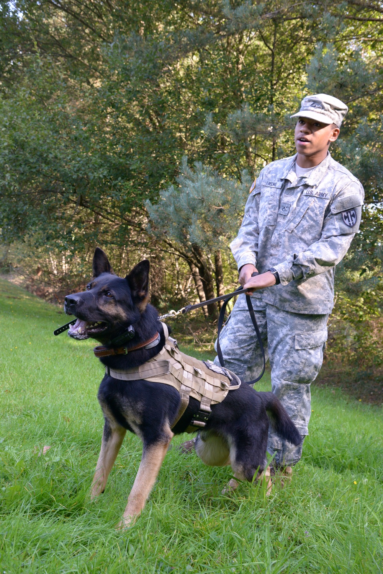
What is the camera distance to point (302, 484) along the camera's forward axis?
3150 mm

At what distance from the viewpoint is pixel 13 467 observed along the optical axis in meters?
2.60

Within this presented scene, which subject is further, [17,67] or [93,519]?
[17,67]

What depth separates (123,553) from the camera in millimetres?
2039

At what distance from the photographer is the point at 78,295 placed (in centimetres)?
248

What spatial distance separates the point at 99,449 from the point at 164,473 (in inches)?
23.0

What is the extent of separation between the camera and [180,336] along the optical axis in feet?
44.6

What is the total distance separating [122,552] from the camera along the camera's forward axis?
204 cm

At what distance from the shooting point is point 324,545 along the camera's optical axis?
2.29 m

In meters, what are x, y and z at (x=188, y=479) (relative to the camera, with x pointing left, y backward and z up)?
(0.02, -3.13, -1.40)

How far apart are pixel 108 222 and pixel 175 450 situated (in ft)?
39.4

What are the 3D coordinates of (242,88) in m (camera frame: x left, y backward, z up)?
(-1.35, -11.48, 5.27)

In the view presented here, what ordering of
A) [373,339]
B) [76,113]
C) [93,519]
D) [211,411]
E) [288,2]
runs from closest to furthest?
[93,519] → [211,411] → [288,2] → [373,339] → [76,113]

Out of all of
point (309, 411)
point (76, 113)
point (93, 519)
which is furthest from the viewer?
point (76, 113)

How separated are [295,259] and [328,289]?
1.69 feet

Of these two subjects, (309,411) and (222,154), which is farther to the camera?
(222,154)

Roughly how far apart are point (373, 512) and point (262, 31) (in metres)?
11.9

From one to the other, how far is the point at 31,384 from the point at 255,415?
317 cm

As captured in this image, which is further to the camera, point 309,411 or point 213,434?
point 309,411

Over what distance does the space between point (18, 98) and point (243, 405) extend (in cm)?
1256

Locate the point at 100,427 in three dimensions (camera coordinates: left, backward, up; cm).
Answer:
(78, -369, -120)

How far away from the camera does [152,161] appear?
39.1 ft

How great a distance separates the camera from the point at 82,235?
13.9 m
